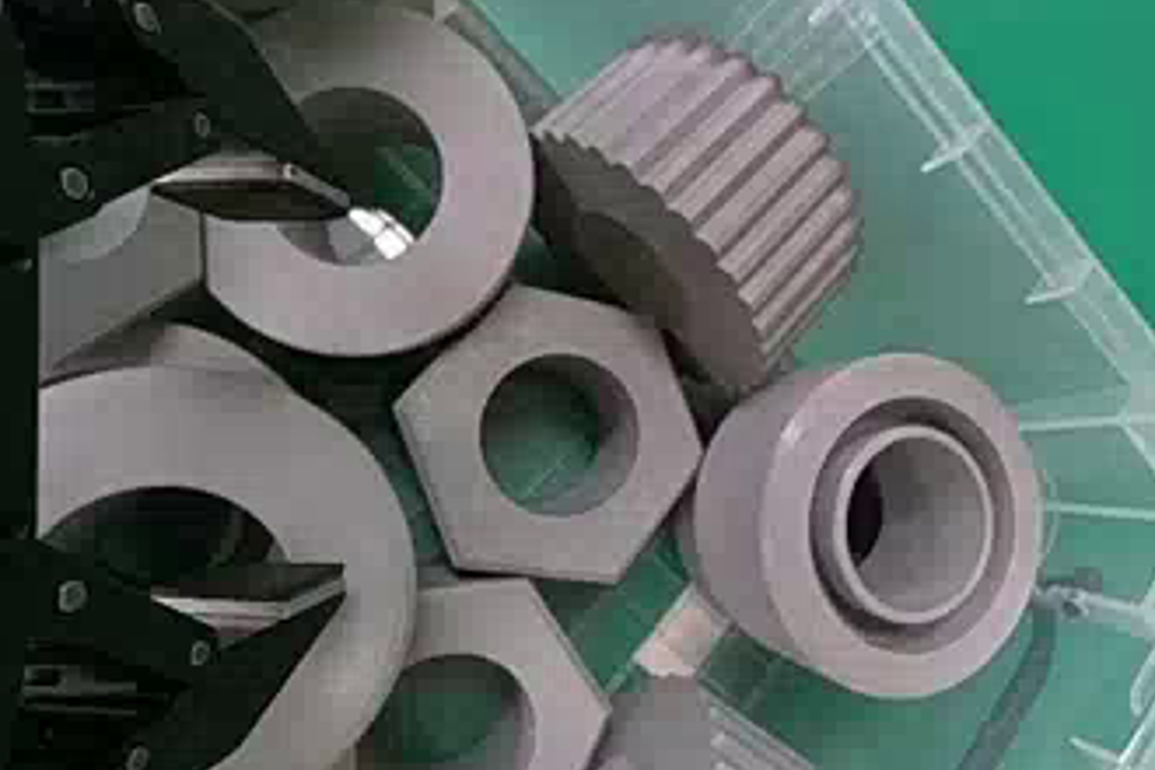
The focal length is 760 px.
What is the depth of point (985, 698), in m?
0.24
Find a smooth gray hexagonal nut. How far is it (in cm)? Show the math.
Location: (572, 540)
Opposite edges: (501, 304), (606, 582)
Size in pixels = sqrt((606 - 501)^2 + (582 - 304)^2) = 297 px
Actual size ≈ 9.0 cm
Depth = focal length * actual size / size in pixels = 760 * 9.0 / 297 = 23.0 cm
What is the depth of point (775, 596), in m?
0.20
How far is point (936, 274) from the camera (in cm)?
22.9
